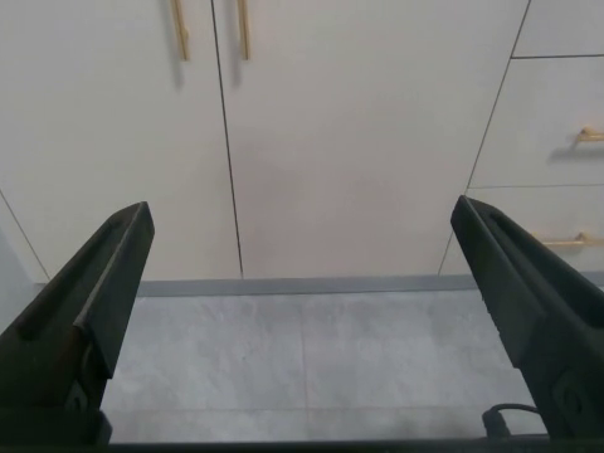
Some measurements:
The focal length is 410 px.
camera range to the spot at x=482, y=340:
0.894 m
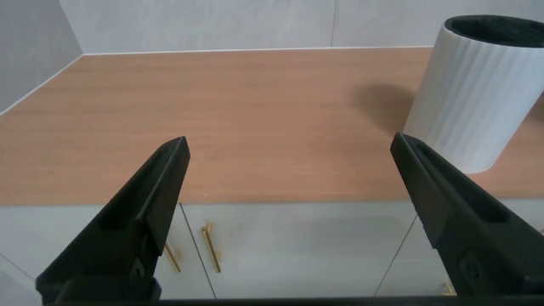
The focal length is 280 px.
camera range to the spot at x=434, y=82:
0.406 m
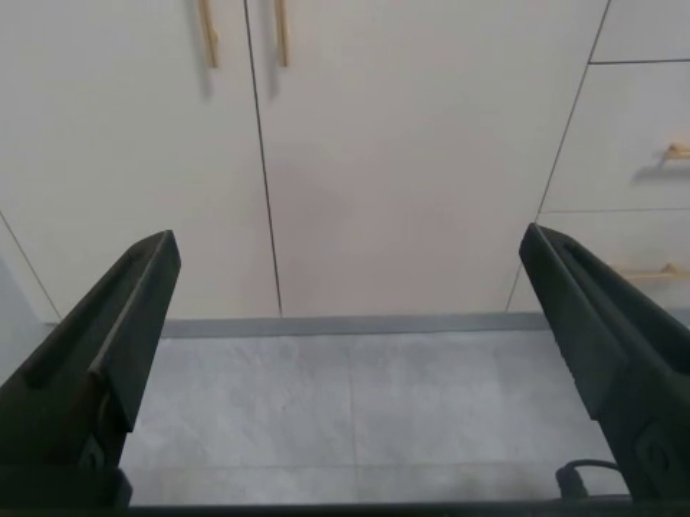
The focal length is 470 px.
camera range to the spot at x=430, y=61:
0.579 m
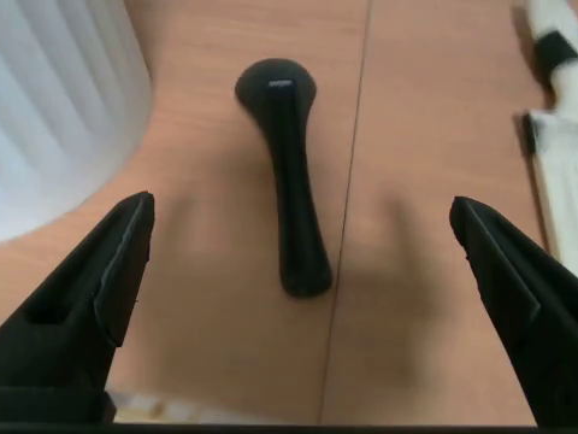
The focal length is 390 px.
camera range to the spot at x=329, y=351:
0.191 m
